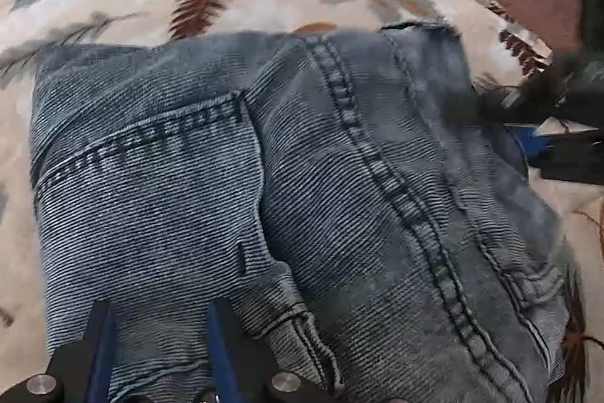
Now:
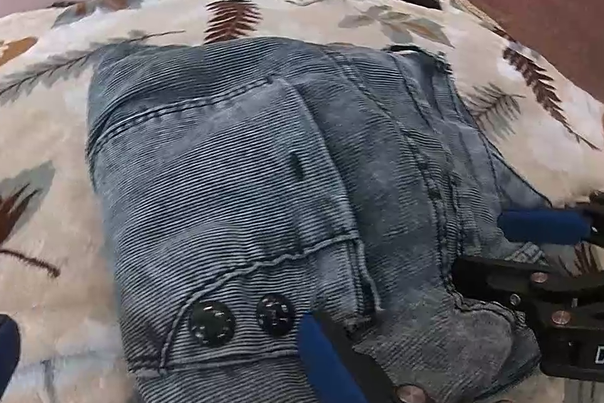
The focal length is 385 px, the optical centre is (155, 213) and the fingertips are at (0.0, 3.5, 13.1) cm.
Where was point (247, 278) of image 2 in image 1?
[185, 375]
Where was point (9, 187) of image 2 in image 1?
out of view
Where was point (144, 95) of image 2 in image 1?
[86, 122]
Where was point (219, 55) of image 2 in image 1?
[169, 66]
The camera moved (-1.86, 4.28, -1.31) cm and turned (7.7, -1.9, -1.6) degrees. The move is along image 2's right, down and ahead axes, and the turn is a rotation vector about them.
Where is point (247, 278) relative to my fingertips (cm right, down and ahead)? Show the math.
Same point in image 1: (185, 375)
Lens distortion: small
With the camera's turn undone = (185, 375) rotated by (-7.7, 1.9, 1.6) degrees = (195, 442)
Shift in y = 442 - 278 = 164 px
Pixels from centre = 442 - 213 = 229 px
Depth = (focal length × move down - pixels from centre × move ahead) / shift = (385 × 4.28 - 229 × (-1.31)) / 164 = (1647.8 - (-299.99)) / 164 = 1947.79 / 164 = 11.9 cm
Right of the camera = (x - centre x) × depth / focal length = (247 - 155) × 11.9 / 385 = 2.8 cm
Down from the camera = (y - centre y) × depth / focal length = (278 - 213) × 11.9 / 385 = 2.0 cm
From the fingertips = (right, down, depth) - fingertips = (2.8, 2.0, 11.9) - (0.0, 3.5, 13.1) = (2.8, -1.5, -1.2) cm
Between the fingers? maybe
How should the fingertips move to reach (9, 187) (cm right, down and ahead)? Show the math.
Same point in image 1: out of view, so can't triangulate
Depth by eye ≈ 21.7 cm
Right of the camera ≈ -8.7 cm
Down from the camera ≈ -1.6 cm
From the fingertips = (right, down, depth) - fingertips = (-8.7, -1.6, 21.7) - (0.0, 3.5, 13.1) = (-8.7, -5.1, 8.6) cm
Between the fingers? no
